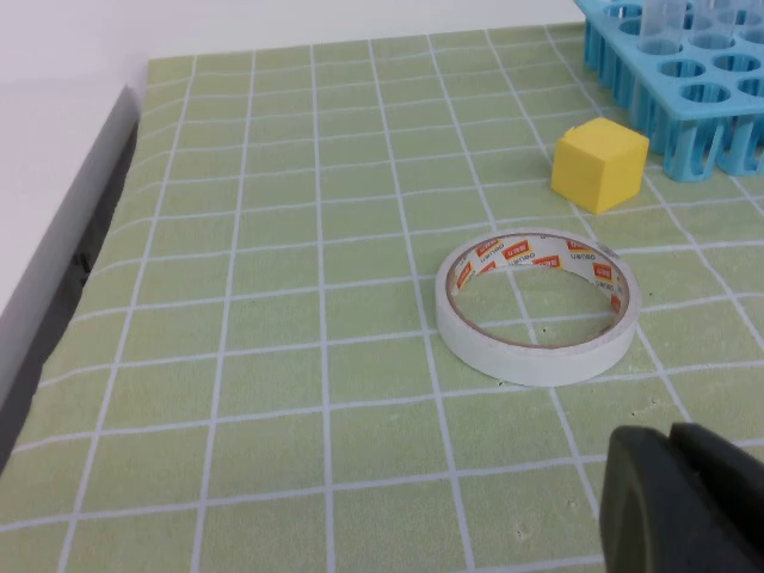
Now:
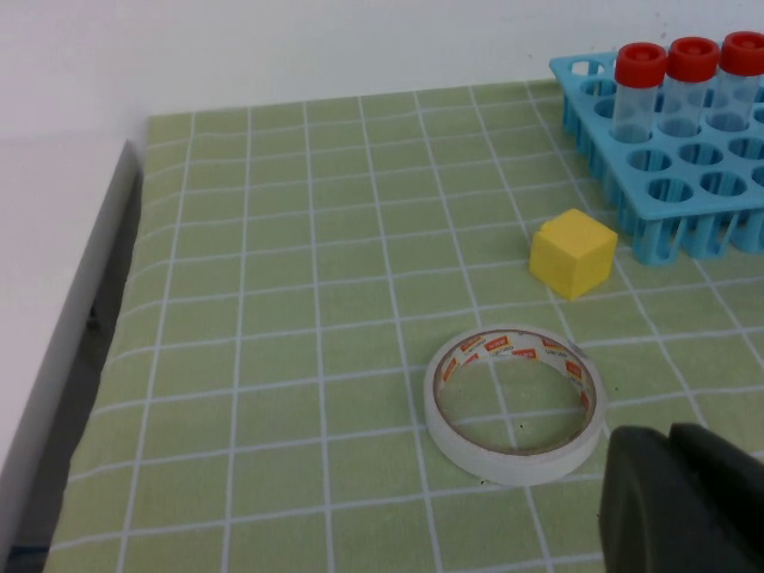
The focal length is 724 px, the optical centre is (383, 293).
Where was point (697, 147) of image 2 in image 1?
[732, 58]
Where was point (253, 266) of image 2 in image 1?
[252, 187]
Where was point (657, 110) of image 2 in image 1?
[686, 27]
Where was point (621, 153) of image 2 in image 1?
[650, 63]
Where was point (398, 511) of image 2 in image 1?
[405, 411]
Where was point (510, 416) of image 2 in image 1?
[531, 320]
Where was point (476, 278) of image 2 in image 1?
[493, 196]
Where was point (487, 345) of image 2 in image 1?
[506, 252]
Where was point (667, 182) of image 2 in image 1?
[702, 86]
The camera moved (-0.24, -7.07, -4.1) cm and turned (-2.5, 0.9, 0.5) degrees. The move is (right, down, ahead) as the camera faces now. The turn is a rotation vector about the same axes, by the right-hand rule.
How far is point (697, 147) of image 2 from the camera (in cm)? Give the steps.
In image 1: (732, 58)
Lens distortion: small
Corrected for the turn = (732, 58) rotated by (2.5, -0.9, -0.5) degrees = (721, 21)
Parallax in y = 21 − 147 = -126 px
Pixels from centre = 21 − 293 = -272 px
Depth = (focal length × move down − pixels from centre × move ahead) ÷ parallax = (724 × (-7.07) − (-272) × (-4.1)) ÷ (-126) = (-5118.68 − 1115.2) ÷ (-126) = -6233.88 ÷ (-126) = 49.5 cm
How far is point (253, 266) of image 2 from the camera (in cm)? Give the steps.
In image 1: (252, 187)
Lens distortion: small
Corrected for the turn = (252, 187) rotated by (2.5, -0.9, -0.5) degrees = (238, 155)
Parallax in y = 155 − 266 = -111 px
Pixels from centre = 155 − 293 = -138 px
Depth = (focal length × move down − pixels from centre × move ahead) ÷ parallax = (724 × (-7.07) − (-138) × (-4.1)) ÷ (-111) = (-5118.68 − 565.8) ÷ (-111) = -5684.48 ÷ (-111) = 51.2 cm
